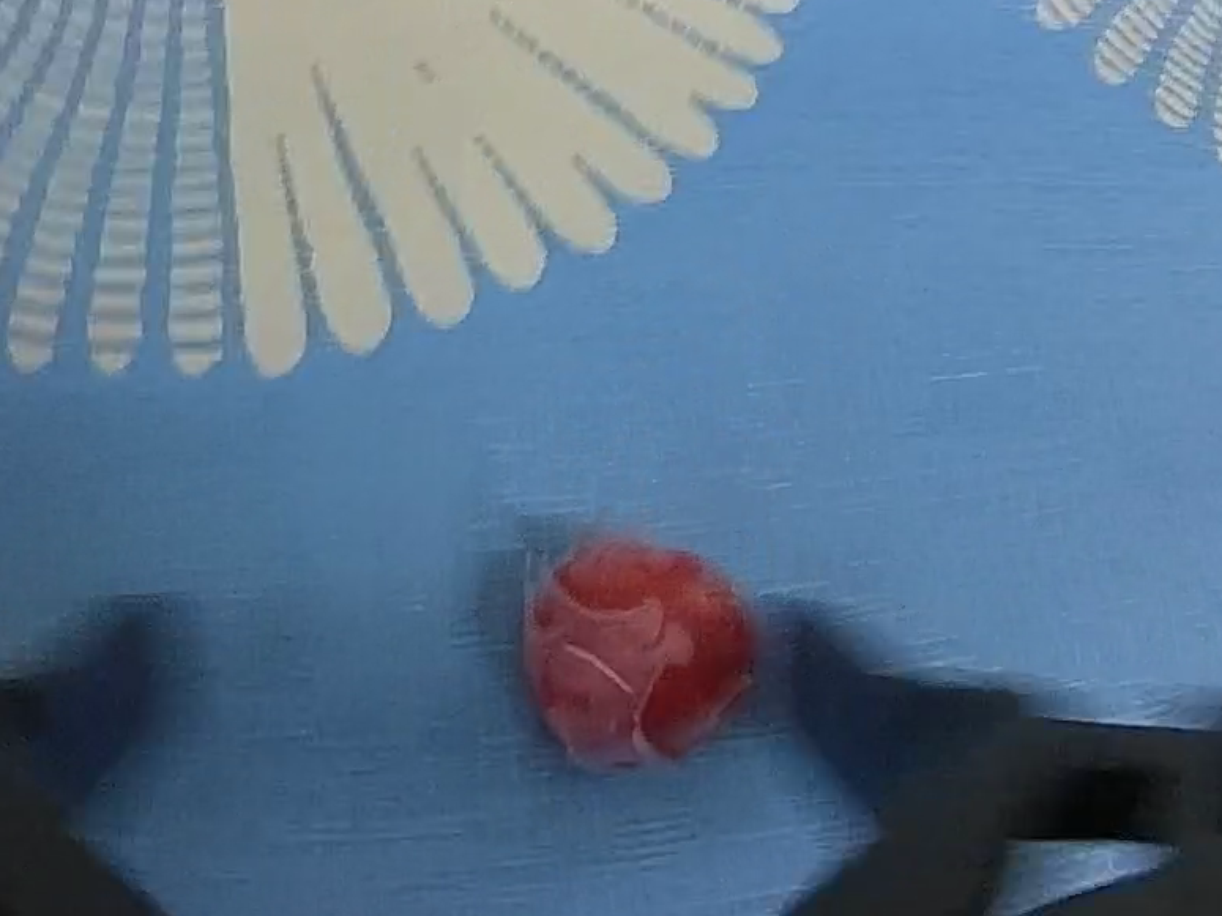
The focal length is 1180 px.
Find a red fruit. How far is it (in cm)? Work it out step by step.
Position in the image: (640, 642)
Edges: (524, 652), (754, 652)
Apparent size = 754 − 524 = 230 px
Actual size ≈ 3.1 cm
Distance from the camera = focal length × actual size / apparent size = 1180 × 3.1 / 230 = 15.9 cm
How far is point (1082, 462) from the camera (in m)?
0.181
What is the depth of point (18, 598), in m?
0.169
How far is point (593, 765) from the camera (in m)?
0.158
